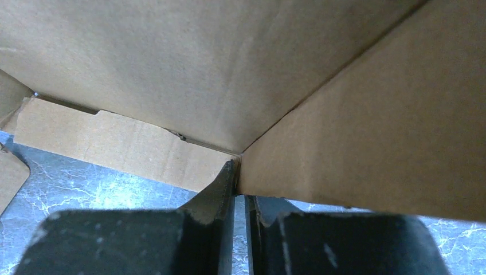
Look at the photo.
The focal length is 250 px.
[request] With the box at (326, 90) held still, would the gripper need to move right to line up with it?
[A] Yes
[B] No
[reply] [A]
[request] Is the cardboard at (377, 147) to the left or right of the gripper in the image?
[A] right
[B] left
[reply] [A]
[request] Toward the box at (326, 90), does the cardboard at (377, 147) need to move up or down in the image?
[A] up
[B] down
[reply] [A]
[request] Would you say the box at (326, 90) is farther from the viewer than the cardboard at (377, 147), or closer to the viewer?
[A] farther
[B] closer
[reply] [A]
